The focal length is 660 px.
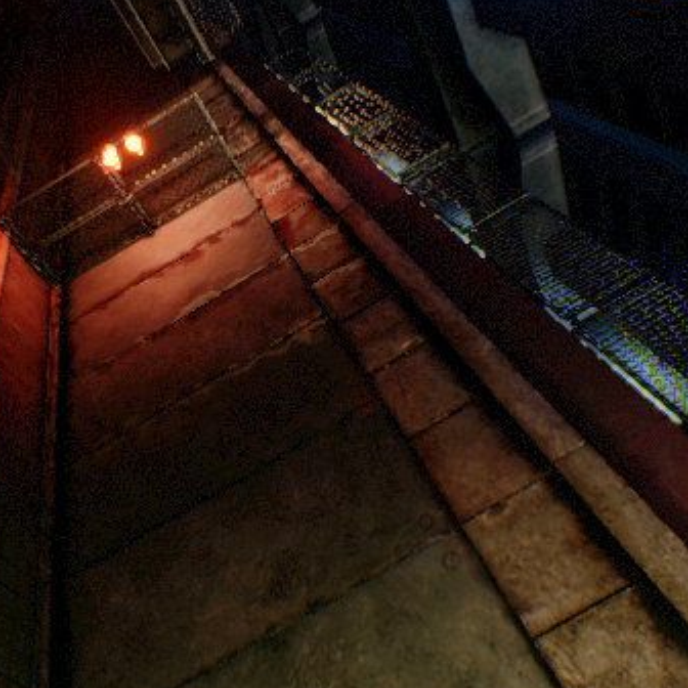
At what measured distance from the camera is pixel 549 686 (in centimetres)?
565

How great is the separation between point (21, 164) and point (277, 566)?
1382 centimetres

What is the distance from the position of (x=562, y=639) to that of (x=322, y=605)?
2.24m

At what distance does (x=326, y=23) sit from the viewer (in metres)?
45.4

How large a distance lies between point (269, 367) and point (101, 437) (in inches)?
115

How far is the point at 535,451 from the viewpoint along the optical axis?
700 centimetres

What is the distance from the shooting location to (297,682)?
637cm

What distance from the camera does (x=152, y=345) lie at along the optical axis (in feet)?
36.4

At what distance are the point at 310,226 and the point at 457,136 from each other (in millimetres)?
14653

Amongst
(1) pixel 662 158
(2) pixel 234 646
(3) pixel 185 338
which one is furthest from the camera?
(1) pixel 662 158

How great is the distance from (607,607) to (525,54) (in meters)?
20.2

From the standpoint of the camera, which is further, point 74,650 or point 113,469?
point 113,469

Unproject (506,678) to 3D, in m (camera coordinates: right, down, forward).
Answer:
(1.27, 2.68, 5.79)

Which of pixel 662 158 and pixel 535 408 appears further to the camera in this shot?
pixel 662 158

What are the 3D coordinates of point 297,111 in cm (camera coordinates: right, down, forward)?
(-120, -585, 1592)

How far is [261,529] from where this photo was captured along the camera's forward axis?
25.2 ft

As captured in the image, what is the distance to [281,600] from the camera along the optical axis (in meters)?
6.98

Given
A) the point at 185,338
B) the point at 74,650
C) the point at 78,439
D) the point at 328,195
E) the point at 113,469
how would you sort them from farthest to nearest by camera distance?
the point at 328,195
the point at 185,338
the point at 78,439
the point at 113,469
the point at 74,650

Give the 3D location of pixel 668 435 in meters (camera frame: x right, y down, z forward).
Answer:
(3.07, 0.84, 6.84)

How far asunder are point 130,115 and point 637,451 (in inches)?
778

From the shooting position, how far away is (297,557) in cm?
724

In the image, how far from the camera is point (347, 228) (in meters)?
11.1

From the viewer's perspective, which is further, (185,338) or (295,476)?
(185,338)
